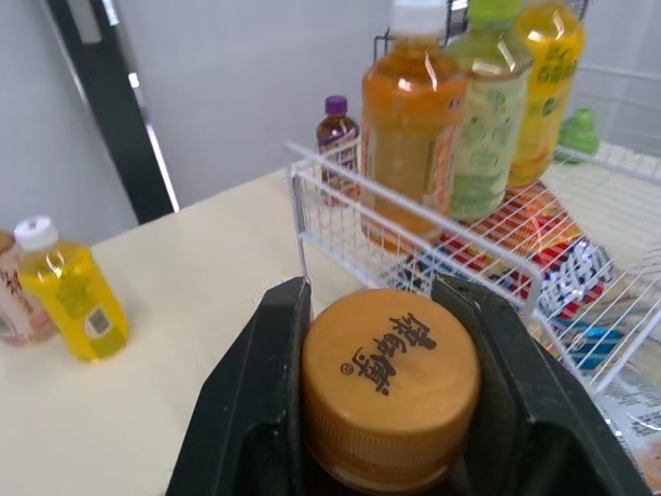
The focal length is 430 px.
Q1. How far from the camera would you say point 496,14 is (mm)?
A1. The depth is 241 millimeters.

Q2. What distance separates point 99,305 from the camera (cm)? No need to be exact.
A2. It's 41 centimeters away.

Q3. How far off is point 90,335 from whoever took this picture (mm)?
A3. The camera is 415 millimeters from point 90,335.

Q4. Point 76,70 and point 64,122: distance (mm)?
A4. Close to 89 millimeters.

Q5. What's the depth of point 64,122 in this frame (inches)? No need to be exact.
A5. Around 26 inches.

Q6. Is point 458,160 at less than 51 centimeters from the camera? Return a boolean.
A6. true

